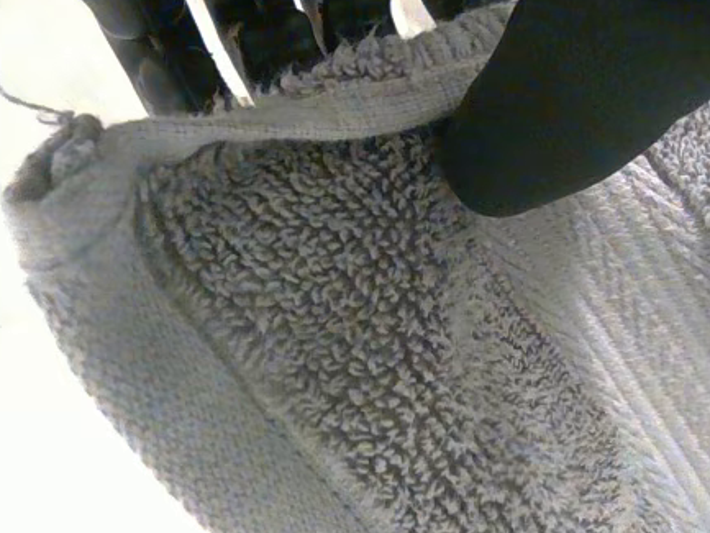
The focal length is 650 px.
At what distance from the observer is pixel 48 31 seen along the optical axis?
0.539 m

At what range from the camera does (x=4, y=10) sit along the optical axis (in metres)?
0.524

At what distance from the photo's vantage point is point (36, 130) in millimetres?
567

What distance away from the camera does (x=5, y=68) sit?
21.32 inches

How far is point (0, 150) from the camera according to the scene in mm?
566

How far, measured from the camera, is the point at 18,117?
1.837ft

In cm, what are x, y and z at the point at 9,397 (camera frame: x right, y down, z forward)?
(-27.3, 10.4, 54.7)

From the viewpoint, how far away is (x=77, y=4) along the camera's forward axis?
54.0 cm

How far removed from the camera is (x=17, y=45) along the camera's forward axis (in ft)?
1.760

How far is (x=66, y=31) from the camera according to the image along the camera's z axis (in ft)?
1.785
